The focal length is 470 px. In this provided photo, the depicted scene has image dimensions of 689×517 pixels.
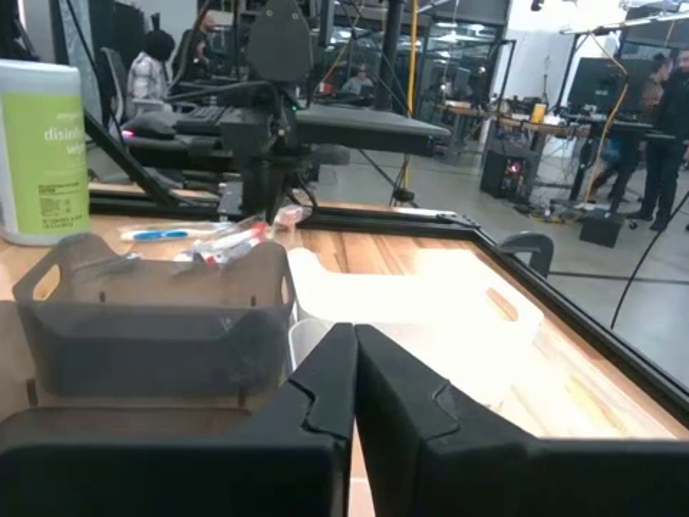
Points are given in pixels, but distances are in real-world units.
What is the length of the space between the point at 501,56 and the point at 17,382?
201.30 inches

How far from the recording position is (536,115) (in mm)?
4001

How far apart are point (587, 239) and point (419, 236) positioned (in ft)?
11.70

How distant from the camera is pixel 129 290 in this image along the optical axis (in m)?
0.44

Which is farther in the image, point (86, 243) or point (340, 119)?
point (340, 119)

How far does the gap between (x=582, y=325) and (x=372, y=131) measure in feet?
2.50

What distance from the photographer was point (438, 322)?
34.9cm

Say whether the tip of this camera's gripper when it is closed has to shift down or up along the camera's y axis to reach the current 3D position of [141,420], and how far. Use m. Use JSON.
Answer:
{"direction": "down", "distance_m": 0.100}

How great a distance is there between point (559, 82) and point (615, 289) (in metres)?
2.50

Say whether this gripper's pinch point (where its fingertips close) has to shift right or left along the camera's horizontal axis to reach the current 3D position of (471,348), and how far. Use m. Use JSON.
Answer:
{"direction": "right", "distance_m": 0.094}

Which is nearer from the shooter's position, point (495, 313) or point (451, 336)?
point (451, 336)

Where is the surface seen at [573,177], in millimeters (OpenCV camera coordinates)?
(2117, -754, 4374)

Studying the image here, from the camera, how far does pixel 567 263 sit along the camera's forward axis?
329.3cm

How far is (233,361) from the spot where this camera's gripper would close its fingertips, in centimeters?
25.1

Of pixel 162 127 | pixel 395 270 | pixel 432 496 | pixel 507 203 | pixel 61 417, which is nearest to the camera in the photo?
pixel 432 496

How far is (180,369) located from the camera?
1.094 feet

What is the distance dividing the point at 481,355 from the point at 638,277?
11.304 feet

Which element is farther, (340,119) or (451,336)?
(340,119)

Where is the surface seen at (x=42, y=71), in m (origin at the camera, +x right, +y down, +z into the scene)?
(-0.337, -0.209, 0.492)

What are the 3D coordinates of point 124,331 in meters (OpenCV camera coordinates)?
(-0.156, 0.051, 0.316)

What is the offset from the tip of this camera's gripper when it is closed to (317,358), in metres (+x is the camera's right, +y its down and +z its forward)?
(-0.009, -0.001, -0.027)

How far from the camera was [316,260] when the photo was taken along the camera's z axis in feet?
1.43

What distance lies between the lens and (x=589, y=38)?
4.33 metres

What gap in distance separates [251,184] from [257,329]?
26.2 cm

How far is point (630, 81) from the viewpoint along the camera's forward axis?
385.6 centimetres

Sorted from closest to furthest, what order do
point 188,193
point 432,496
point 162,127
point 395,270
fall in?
point 432,496
point 395,270
point 188,193
point 162,127

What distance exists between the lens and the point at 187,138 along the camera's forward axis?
100.5cm
